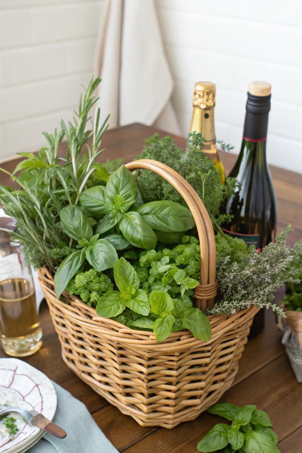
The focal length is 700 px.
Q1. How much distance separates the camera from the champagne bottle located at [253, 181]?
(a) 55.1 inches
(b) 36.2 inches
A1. b

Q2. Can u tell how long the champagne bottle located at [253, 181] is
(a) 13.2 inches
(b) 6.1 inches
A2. a

